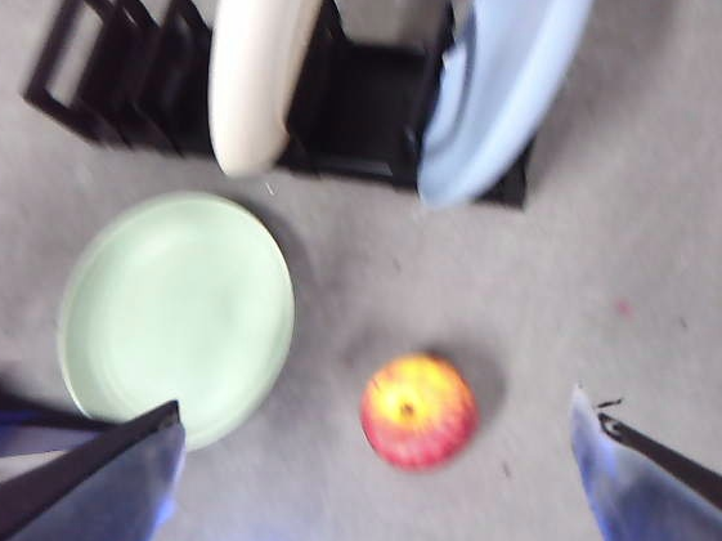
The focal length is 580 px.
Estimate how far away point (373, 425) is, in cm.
35.1
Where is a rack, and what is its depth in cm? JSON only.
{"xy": [348, 113], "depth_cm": 46.2}
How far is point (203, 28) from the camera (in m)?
0.493
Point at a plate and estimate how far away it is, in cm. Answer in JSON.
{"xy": [176, 313], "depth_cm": 47.0}
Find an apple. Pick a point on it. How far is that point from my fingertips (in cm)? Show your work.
Where the fingertips would meet: pixel (381, 416), depth ≈ 13.4 cm
Apple: pixel (420, 412), depth ≈ 34.4 cm
Ahead = object depth − fingertip depth = 34.4 − 13.4 = 21.0 cm
Right of the fingertips ≈ 2.3 cm
Down from the fingertips ≈ 3.8 cm
Straight-line distance = √(ahead² + right² + down²) = √(21.0² + 2.3² + 3.8²) = 21.5 cm
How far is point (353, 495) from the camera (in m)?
0.404
